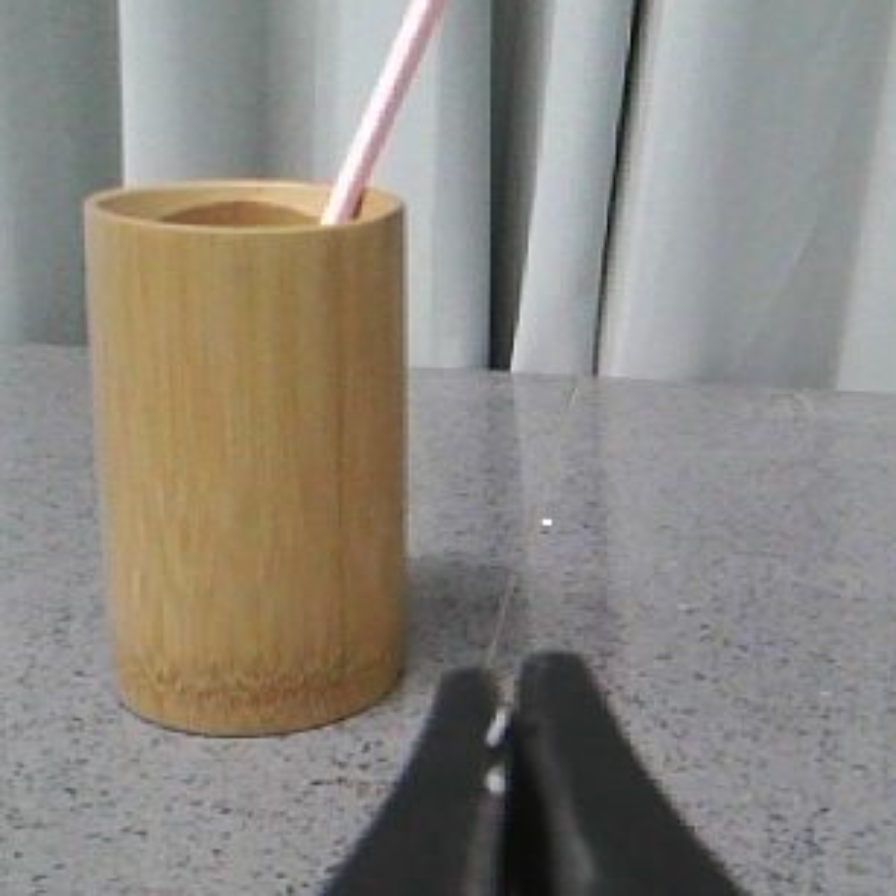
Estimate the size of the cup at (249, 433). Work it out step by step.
Real size ≈ 14.8 cm
Edges: (242, 181), (258, 732)
Size in the image = √((258 - 242)² + (732 - 181)²) = 551 px
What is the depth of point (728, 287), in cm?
69.4
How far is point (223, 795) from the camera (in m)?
0.333
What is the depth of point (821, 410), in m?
0.650
